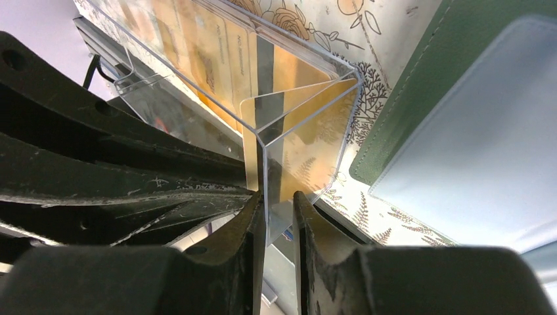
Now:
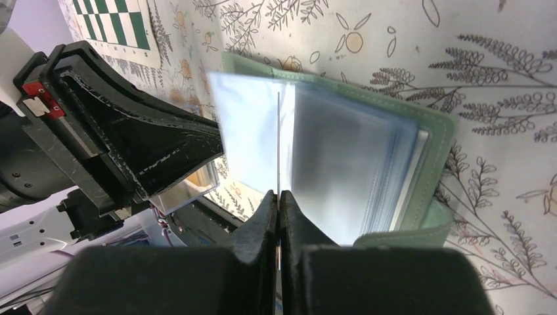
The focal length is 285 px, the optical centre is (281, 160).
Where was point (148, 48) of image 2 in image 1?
out of view
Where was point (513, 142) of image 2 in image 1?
out of view
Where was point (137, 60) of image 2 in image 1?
out of view
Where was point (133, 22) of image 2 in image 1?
out of view
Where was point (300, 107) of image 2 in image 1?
out of view
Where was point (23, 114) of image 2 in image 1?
out of view
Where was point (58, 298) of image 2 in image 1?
on the gripper
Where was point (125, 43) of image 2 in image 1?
out of view
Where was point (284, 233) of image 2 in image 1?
on the gripper
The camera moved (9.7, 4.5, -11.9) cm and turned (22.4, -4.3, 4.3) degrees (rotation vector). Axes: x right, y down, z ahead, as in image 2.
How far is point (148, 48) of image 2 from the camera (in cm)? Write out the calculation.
In image 1: out of view, so can't triangulate
Estimated depth ~ 30.8 cm
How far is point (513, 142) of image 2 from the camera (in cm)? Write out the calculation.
In image 1: out of view, so can't triangulate
Estimated depth ~ 10.0 cm
